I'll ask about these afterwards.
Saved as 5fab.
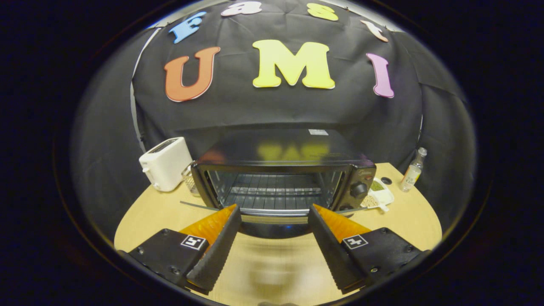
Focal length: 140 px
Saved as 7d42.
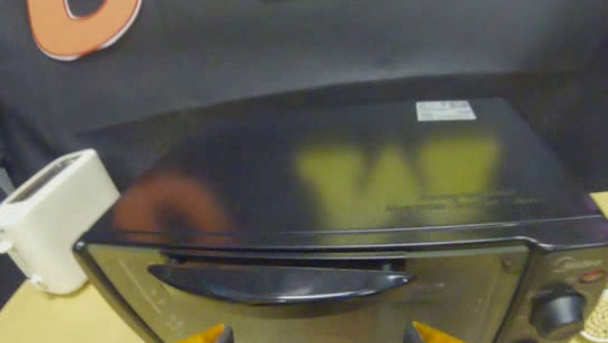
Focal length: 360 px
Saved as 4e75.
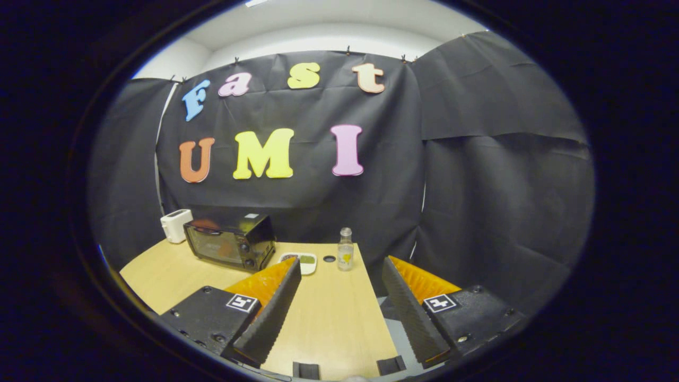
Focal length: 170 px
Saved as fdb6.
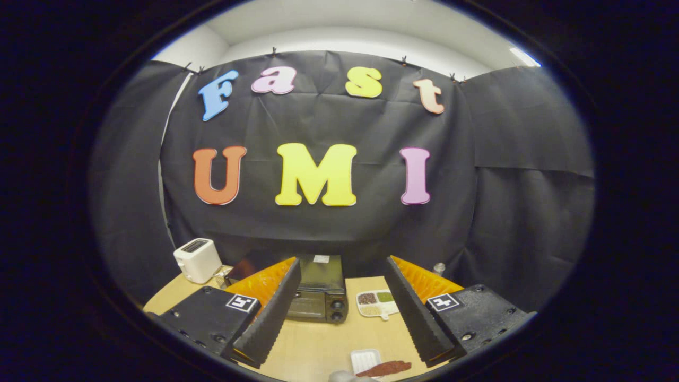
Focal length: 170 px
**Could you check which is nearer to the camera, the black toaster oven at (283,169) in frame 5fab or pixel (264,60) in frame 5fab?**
the black toaster oven at (283,169) in frame 5fab

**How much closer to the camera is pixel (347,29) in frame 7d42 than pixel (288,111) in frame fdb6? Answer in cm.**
19.2 cm

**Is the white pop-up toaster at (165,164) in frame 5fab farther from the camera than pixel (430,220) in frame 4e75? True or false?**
false

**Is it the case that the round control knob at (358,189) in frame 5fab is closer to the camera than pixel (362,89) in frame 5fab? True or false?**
true

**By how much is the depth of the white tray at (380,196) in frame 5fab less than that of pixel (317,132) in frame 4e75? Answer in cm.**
52.2 cm

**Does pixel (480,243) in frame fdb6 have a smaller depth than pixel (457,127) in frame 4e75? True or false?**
false

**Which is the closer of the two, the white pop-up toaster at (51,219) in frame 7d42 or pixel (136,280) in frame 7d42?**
pixel (136,280) in frame 7d42

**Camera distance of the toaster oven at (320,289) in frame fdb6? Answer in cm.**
approximately 35.9 cm

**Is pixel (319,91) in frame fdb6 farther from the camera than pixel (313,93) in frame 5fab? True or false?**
true

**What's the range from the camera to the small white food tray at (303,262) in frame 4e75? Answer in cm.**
approximately 62.4 cm

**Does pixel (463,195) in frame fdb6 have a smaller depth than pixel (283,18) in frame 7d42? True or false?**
false

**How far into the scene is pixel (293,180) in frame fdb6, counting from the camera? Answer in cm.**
approximately 71.6 cm

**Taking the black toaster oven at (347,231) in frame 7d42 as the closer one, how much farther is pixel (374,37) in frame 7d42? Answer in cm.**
approximately 31.3 cm

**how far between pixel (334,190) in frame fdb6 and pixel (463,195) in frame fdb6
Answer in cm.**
approximately 71.0 cm

